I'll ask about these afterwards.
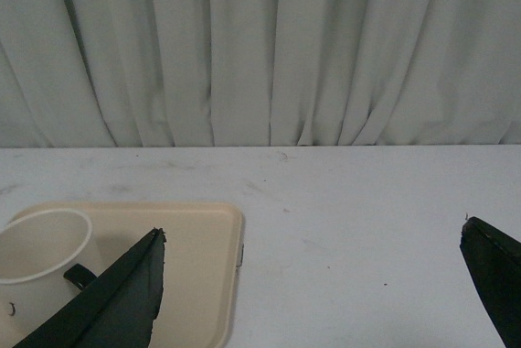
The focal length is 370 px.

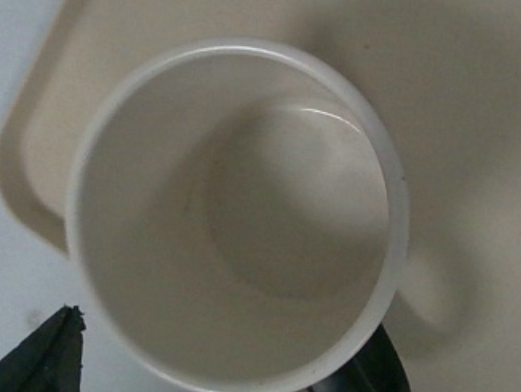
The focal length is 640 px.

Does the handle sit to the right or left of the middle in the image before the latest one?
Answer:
left
